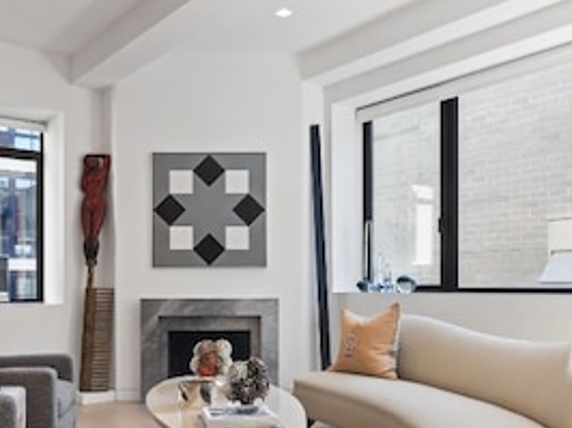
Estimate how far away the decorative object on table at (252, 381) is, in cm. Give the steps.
Edge pixels: (250, 357), (250, 404)
Physical size ≈ 22.8 cm
Size in pixels = 404 − 357 = 47 px
Focal length ≈ 650 px
Depth = focal length × physical size / size in pixels = 650 × 22.8 / 47 = 315.3 cm
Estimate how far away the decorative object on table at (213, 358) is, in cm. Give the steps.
Edge pixels: (190, 361), (232, 361)
Physical size ≈ 24.6 cm
Size in pixels = 232 − 190 = 42 px
Depth = focal length × physical size / size in pixels = 650 × 24.6 / 42 = 380.7 cm
